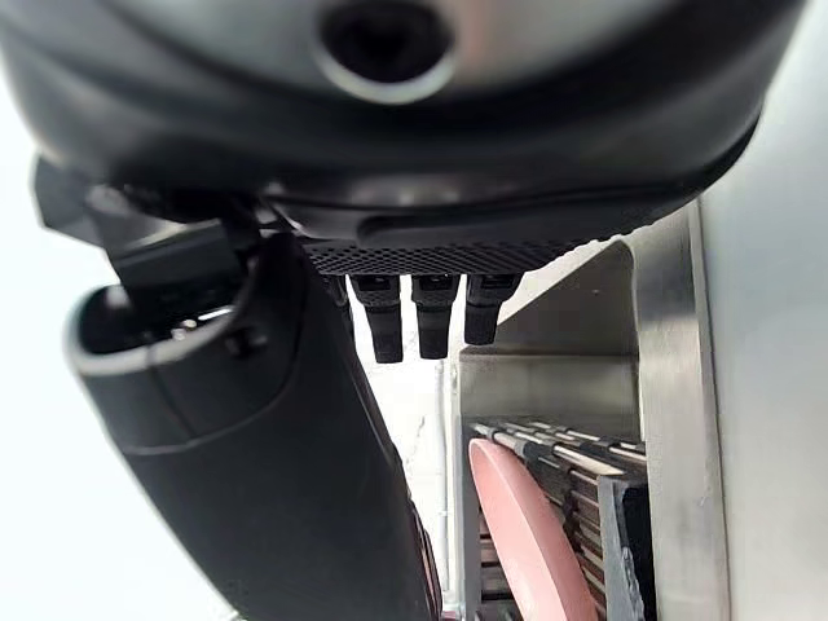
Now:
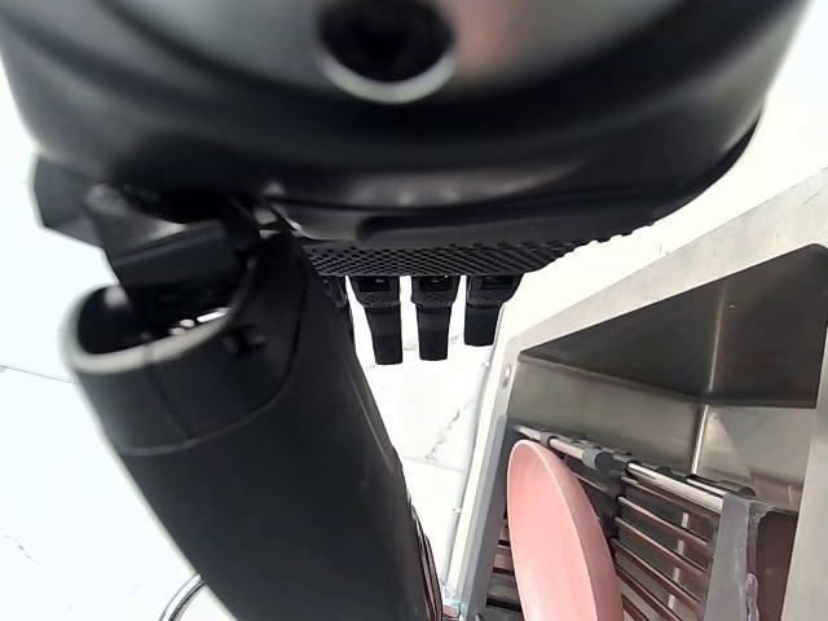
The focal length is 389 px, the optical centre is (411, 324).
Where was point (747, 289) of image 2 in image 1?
[600, 274]
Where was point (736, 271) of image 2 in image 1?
[582, 263]
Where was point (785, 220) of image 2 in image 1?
hidden
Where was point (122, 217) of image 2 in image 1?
on the gripper
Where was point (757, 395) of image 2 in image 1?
hidden
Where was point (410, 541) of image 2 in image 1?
on the gripper
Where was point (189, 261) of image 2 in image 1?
on the gripper
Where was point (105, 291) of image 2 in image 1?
on the gripper
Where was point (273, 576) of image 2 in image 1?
on the gripper
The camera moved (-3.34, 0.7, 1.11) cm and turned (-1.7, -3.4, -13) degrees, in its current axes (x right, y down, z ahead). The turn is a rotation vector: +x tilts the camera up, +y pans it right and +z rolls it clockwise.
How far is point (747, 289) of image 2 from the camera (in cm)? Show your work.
Match in image 1: (600, 274)
Lens distortion: small
Corrected for the turn = (600, 274) rotated by (1.7, 3.4, 13) degrees = (638, 309)
Shift in x = 638 − 747 = -109 px
Pixels from centre = 638 − 411 = 227 px
Depth = (focal length × move right − pixels from centre × move ahead) / shift = (389 × (-3.34) − 227 × 1.11) / (-109) = (-1299.26 − 251.97) / (-109) = -1551.23 / (-109) = 14.2 cm
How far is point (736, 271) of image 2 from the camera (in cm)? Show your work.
Match in image 1: (582, 263)
Lens distortion: small
Corrected for the turn = (582, 263) rotated by (1.7, 3.4, 13) degrees = (622, 293)
Shift in x = 622 − 736 = -114 px
Pixels from centre = 622 − 411 = 211 px
Depth = (focal length × move right − pixels from centre × move ahead) / shift = (389 × (-3.34) − 211 × 1.11) / (-114) = (-1299.26 − 234.21) / (-114) = -1533.47 / (-114) = 13.5 cm
